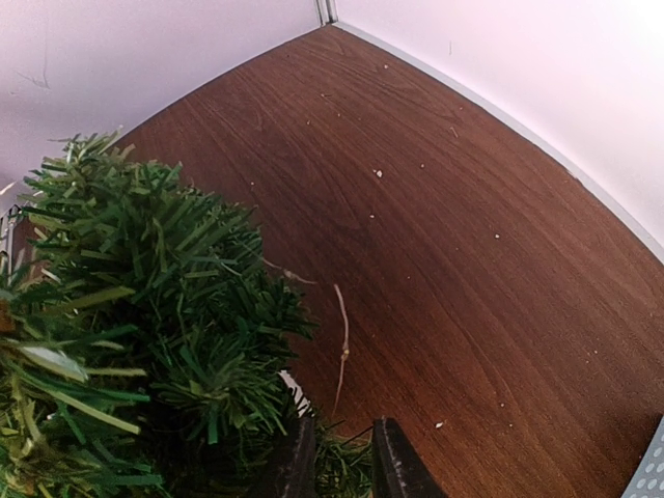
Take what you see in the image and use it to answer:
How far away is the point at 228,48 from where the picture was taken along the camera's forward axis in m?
0.54

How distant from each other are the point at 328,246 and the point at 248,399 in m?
0.25

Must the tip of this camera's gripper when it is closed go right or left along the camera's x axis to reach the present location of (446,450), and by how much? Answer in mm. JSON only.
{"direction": "right", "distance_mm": 82}

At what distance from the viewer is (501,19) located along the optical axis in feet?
1.05

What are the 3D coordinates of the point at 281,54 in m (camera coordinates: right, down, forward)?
(-0.094, -0.327, 0.533)

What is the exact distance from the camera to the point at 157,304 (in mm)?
82

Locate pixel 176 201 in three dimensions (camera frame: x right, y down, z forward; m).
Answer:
(-0.046, -0.013, 0.093)

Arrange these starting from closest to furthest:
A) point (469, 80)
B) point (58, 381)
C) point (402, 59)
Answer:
1. point (58, 381)
2. point (469, 80)
3. point (402, 59)

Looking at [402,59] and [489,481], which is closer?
[489,481]

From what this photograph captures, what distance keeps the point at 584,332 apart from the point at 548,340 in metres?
0.04

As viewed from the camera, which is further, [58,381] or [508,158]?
[508,158]

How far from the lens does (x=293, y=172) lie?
1.267ft

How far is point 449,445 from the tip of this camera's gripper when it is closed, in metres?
0.19

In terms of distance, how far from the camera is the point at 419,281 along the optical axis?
0.30 m

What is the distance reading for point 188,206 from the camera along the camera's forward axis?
3.74 inches

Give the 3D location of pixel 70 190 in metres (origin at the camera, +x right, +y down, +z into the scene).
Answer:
(-0.078, -0.016, 0.082)

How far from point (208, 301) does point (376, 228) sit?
0.824 feet

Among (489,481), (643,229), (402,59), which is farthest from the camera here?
(402,59)

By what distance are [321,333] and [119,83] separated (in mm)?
528

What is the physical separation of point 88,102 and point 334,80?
0.42 metres

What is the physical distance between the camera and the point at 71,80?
1.355 feet

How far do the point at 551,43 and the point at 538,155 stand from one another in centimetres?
13.1

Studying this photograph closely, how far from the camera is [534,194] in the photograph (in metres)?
0.33

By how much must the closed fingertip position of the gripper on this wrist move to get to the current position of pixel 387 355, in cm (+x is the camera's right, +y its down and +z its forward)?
(3.9, 3.3, 18.2)

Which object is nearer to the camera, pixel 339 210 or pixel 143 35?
pixel 339 210

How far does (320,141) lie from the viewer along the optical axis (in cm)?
40.5

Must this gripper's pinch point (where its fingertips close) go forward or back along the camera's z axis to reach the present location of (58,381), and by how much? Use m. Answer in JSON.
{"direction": "back", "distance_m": 0.039}
